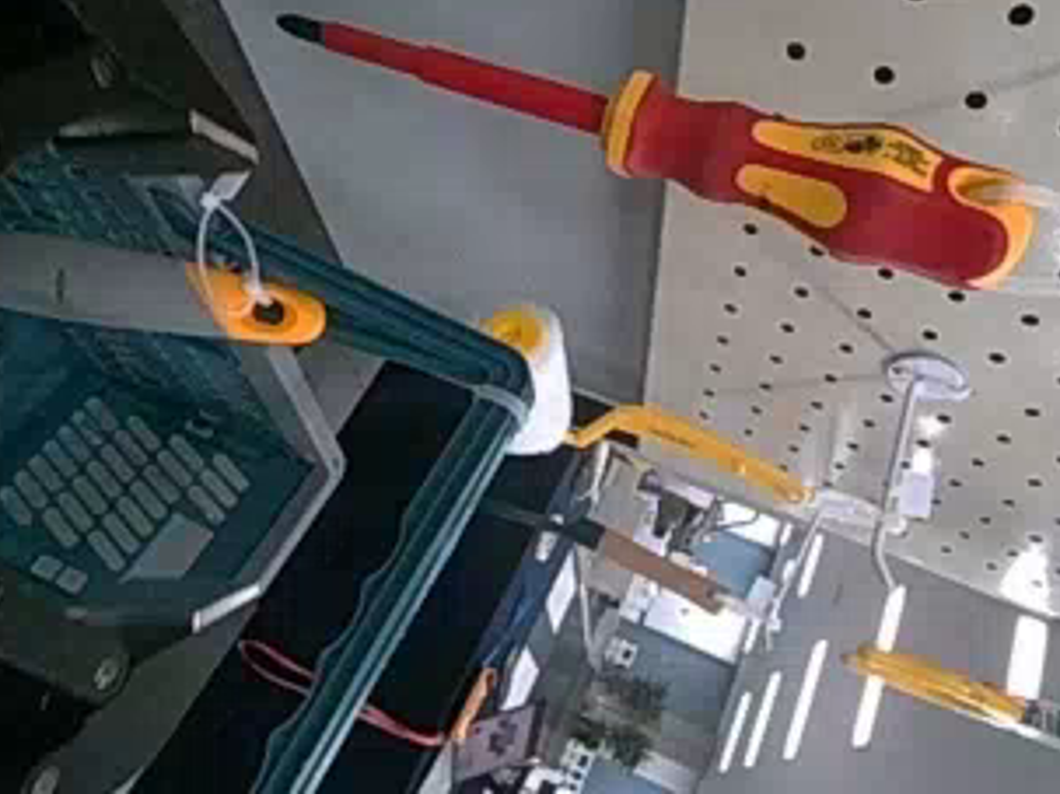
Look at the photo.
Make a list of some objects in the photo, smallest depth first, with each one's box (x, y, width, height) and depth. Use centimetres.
red yellow screwdriver: [280, 14, 756, 273]; 16.5 cm
white metal hook: [871, 350, 102, 241]; 35.2 cm

